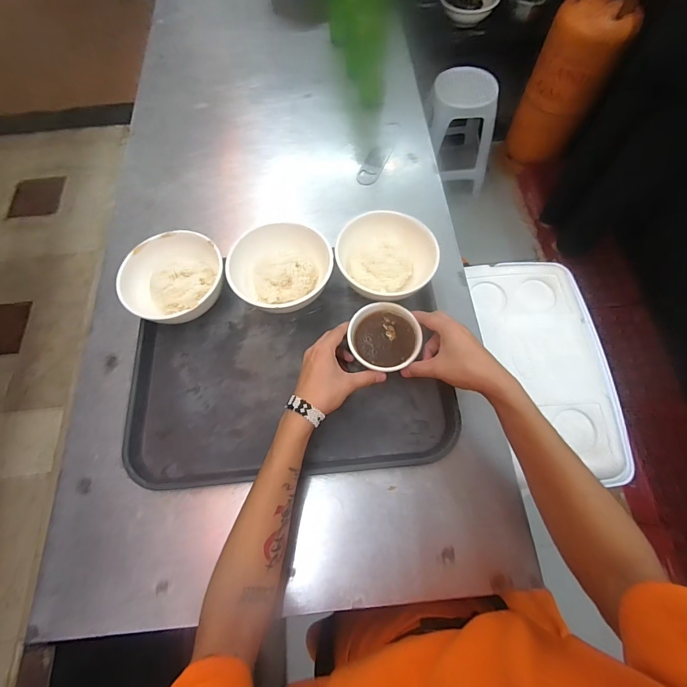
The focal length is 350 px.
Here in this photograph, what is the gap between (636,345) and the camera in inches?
56.76

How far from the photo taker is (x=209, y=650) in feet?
1.039

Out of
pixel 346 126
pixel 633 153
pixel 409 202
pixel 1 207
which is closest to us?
pixel 409 202

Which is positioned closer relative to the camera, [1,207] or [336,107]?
[336,107]

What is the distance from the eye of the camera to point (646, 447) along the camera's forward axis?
1.437 metres

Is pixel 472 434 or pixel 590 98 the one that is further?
pixel 590 98

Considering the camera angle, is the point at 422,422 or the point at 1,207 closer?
the point at 422,422

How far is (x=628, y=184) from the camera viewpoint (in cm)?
144.6

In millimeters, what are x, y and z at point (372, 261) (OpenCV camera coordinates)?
(42, -120, 517)

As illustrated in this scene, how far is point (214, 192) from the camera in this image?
66.4cm

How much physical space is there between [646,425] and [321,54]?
68.40 inches

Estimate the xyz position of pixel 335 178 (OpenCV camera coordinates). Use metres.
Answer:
(-0.015, -0.315, 0.678)

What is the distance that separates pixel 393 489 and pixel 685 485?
5.202 ft

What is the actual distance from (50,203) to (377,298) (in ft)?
8.517

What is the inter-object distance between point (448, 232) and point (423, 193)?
0.100m

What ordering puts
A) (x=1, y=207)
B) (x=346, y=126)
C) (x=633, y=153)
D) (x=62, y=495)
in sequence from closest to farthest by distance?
(x=62, y=495) → (x=346, y=126) → (x=633, y=153) → (x=1, y=207)

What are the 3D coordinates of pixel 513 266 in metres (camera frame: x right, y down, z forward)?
(0.372, -0.170, 0.778)

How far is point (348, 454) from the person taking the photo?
47.2 centimetres

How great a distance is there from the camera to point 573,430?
2.063 feet

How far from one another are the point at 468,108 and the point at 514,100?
366 millimetres

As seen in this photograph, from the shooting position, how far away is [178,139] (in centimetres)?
70.9

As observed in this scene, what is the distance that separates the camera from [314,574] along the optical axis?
16.72 inches

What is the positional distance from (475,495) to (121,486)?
18.09 inches
